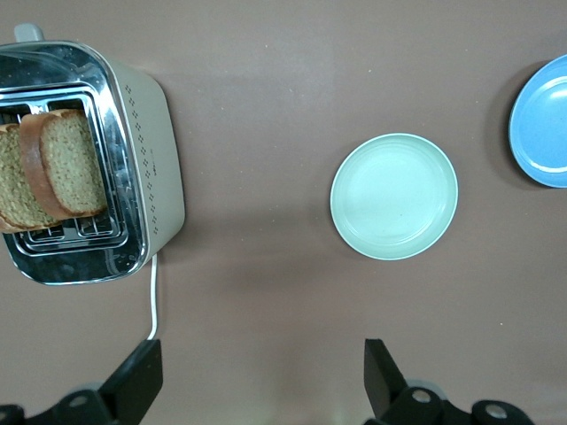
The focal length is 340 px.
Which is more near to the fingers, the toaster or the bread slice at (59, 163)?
bread slice
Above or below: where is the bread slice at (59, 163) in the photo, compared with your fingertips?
above
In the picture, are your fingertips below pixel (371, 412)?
no
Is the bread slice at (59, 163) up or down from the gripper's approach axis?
up
